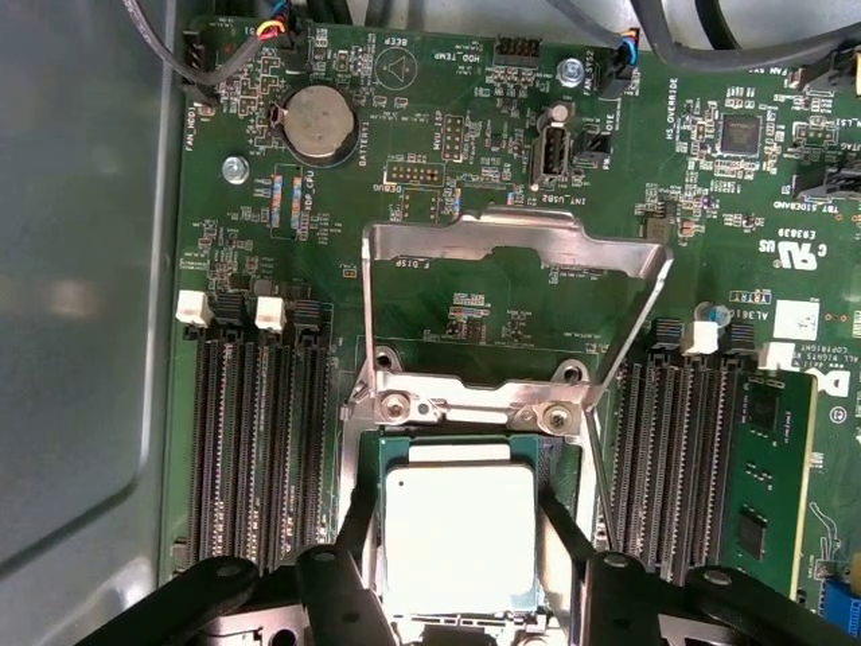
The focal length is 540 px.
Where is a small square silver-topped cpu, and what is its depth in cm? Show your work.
Pixel: (459, 521)
Endpoints: (459, 464), (459, 611)
Size in pixels = 611 − 464 = 147 px
Actual size ≈ 4.2 cm
Distance from the camera = focal length × actual size / size in pixels = 540 × 4.2 / 147 = 15.4 cm
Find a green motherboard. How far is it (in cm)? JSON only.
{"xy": [689, 162], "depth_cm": 15.7}
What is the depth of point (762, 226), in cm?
15.8
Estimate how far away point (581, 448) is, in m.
0.16
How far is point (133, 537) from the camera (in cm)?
14.8
